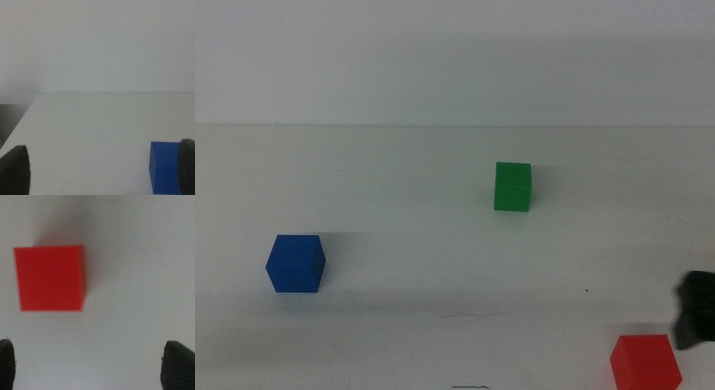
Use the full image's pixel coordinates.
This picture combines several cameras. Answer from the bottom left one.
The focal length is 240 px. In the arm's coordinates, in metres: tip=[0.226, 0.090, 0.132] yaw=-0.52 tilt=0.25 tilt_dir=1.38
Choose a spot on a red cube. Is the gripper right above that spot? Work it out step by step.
Red cube: at (48, 278)
Going straight down, the gripper lands at: (91, 312)
Error right in the image ≈ -0.030 m
Error up in the image ≈ 0.036 m
Image right, in the arm's axes = (cos(yaw), sin(yaw)) = (cos(-0.52), sin(-0.52)) = (0.868, -0.497)
Image up, in the arm's axes = (-sin(yaw), cos(yaw)) = (0.497, 0.868)
Move = error right × image right + error up × image up = -0.030 × (0.868, -0.497) + 0.036 × (0.497, 0.868) = (-0.008, 0.046) m
Target = tip + move = (0.226, 0.090) + (-0.008, 0.046) = (0.218, 0.136) m
Distance to move = √((-0.008)² + 0.046²) = 0.047 m
Lined up (within 0.02 m)? 0.047 ≥ 0.02, so no
